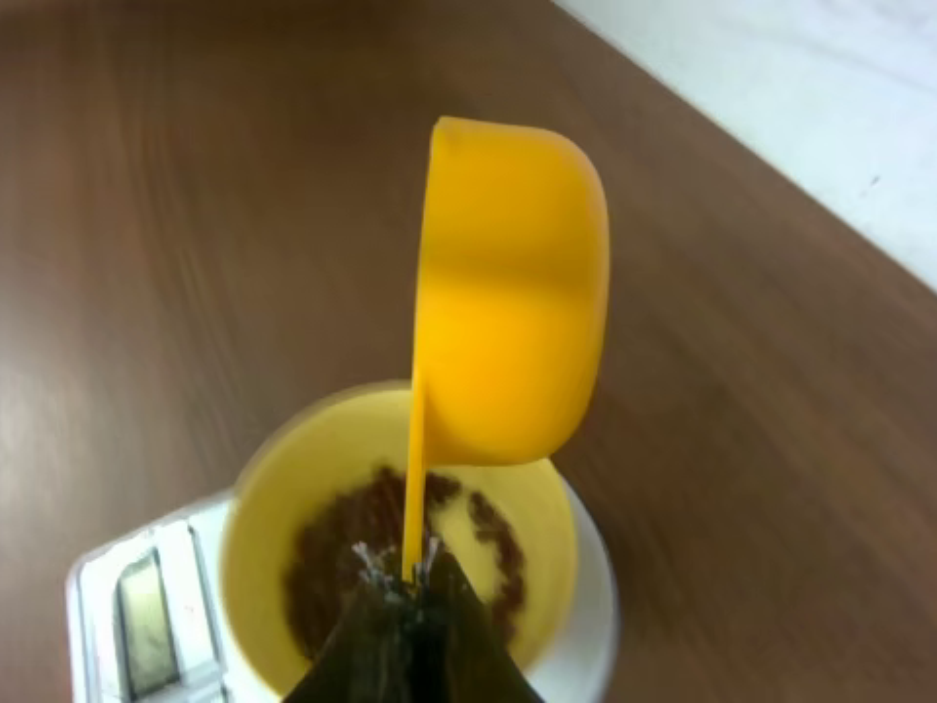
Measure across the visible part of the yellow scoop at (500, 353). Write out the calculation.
True size ≈ 2.9 cm
Edge pixels: (415, 347), (598, 360)
Size in the image = sqrt((598 - 415)^2 + (360 - 347)^2) = 183 px
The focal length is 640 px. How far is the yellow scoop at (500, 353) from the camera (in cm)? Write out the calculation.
Depth = focal length * true size / size in the image = 640 * 2.9 / 183 = 10.1 cm
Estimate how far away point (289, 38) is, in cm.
61.8
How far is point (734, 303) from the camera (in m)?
0.369
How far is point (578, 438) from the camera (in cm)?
32.4
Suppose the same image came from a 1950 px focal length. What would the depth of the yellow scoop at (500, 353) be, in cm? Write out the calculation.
Depth = focal length * true size / size in the image = 1950 * 2.9 / 183 = 30.9 cm
